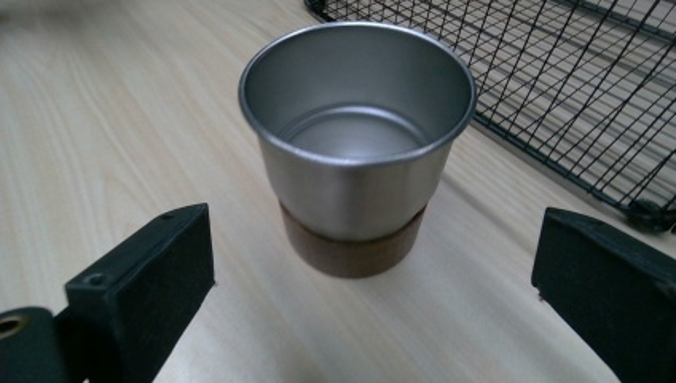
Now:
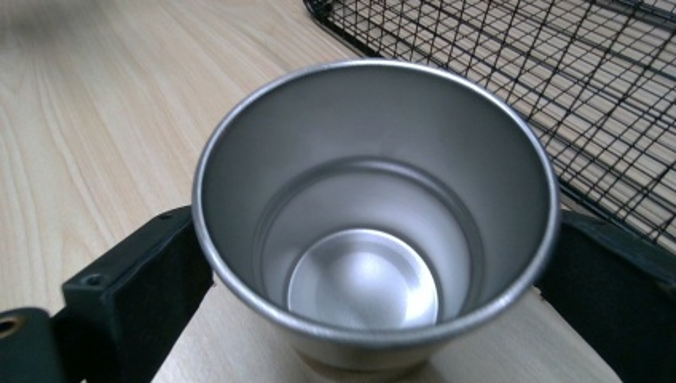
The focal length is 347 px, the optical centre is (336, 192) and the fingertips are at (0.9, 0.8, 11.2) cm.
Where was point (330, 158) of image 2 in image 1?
[327, 102]
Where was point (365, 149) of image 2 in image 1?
[353, 95]
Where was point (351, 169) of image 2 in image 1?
[343, 113]
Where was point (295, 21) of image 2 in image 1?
[293, 13]
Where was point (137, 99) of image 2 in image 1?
[157, 73]
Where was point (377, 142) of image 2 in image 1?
[362, 90]
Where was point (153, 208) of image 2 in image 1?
[178, 157]
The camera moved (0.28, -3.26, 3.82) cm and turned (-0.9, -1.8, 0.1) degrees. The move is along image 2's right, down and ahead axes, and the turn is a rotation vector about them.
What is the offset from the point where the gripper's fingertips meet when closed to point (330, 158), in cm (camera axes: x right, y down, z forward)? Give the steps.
In image 1: (327, 102)
Lens distortion: small
Without the rotation = (327, 102) rotated by (0.9, 1.8, -0.1) degrees = (338, 96)
Parallax in y = 96 − 158 = -62 px
Pixels from centre = 96 − 192 = -96 px
Depth = (focal length × move down − pixels from centre × move ahead) / parallax = (347 × (-3.26) − (-96) × 3.82) / (-62) = (-1131.22 − (-366.72)) / (-62) = -764.5 / (-62) = 12.3 cm
Right of the camera = (x − centre x) × depth / focal length = (330 − 336) × 12.3 / 347 = -0.2 cm
Down from the camera = (y − centre y) × depth / focal length = (158 − 192) × 12.3 / 347 = -1.2 cm
From the fingertips = (right, down, depth) − fingertips = (-0.2, -1.2, 12.3) − (0.9, 0.8, 11.2) = (-1.1, -2.0, 1.1) cm
Between the fingers? no
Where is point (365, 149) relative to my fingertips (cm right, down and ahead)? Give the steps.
In image 1: (353, 95)
Lens distortion: small
Without the rotation = (353, 95) rotated by (0.9, 1.8, -0.1) degrees = (364, 89)
Parallax in y = 89 − 149 = -60 px
Pixels from centre = 89 − 192 = -103 px
Depth = (focal length × move down − pixels from centre × move ahead) / parallax = (347 × (-3.26) − (-103) × 3.82) / (-60) = (-1131.22 − (-393.46)) / (-60) = -737.76 / (-60) = 12.3 cm
Right of the camera = (x − centre x) × depth / focal length = (365 − 336) × 12.3 / 347 = 1.0 cm
Down from the camera = (y − centre y) × depth / focal length = (149 − 192) × 12.3 / 347 = -1.5 cm
From the fingertips = (right, down, depth) − fingertips = (1.0, -1.5, 12.3) − (0.9, 0.8, 11.2) = (0.1, -2.3, 1.1) cm
Between the fingers? no
